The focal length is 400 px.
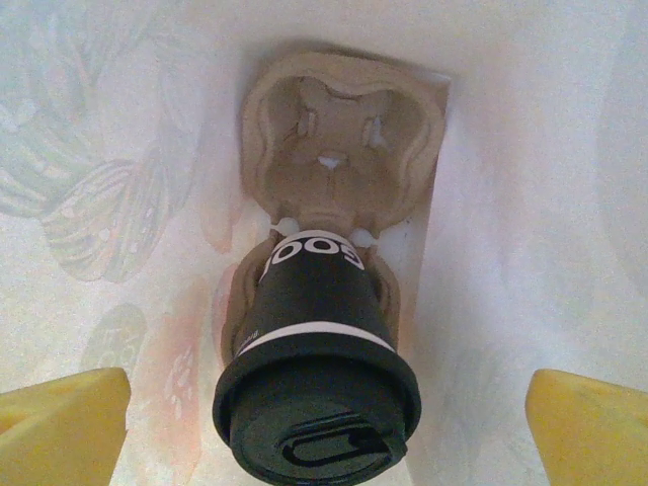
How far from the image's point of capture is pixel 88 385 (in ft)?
0.264

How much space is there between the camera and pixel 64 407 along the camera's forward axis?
0.072 m

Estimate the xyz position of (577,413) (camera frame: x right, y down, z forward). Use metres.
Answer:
(0.048, 0.034, 0.076)

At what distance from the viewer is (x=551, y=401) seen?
0.085m

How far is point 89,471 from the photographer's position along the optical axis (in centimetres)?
7.9

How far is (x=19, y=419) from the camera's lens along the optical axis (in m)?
0.069

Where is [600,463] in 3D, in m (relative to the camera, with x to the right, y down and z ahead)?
(0.049, 0.040, 0.070)

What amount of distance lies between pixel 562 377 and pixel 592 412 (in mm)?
12

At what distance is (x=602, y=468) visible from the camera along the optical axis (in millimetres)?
70

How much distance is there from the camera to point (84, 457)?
77mm

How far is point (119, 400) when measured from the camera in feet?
0.296

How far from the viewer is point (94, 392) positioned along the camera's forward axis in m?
0.081

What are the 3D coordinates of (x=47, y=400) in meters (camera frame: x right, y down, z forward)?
(-0.053, 0.030, 0.074)
